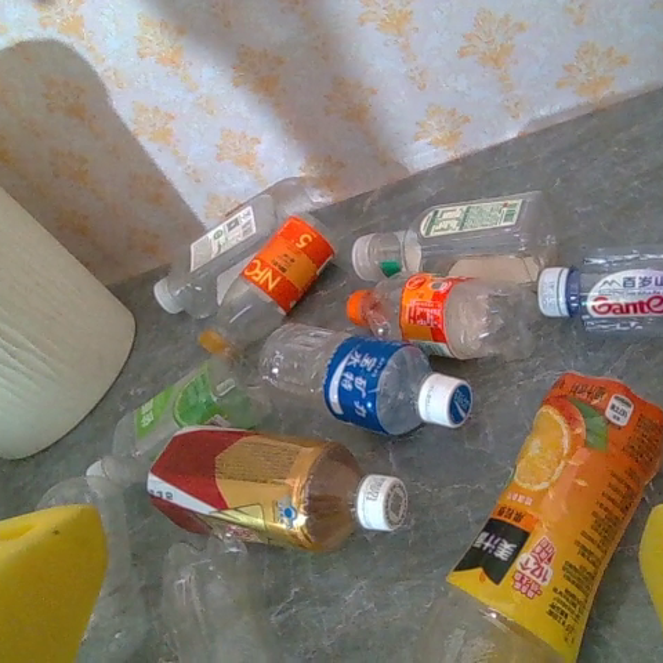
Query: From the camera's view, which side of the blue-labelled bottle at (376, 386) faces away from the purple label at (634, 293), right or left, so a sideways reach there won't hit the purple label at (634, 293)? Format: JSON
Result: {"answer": "left"}
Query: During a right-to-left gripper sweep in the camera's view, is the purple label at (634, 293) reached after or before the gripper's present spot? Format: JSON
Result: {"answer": "before"}
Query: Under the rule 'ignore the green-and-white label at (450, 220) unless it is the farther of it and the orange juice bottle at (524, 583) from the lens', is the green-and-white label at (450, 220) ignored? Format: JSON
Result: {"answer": "no"}
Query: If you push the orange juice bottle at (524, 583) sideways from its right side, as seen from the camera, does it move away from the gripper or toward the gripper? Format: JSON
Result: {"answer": "toward the gripper"}
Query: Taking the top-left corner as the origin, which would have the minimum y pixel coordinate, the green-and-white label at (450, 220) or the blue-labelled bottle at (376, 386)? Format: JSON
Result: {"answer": "the green-and-white label"}
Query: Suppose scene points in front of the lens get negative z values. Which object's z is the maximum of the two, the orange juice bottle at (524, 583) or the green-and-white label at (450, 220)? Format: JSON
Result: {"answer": "the orange juice bottle"}
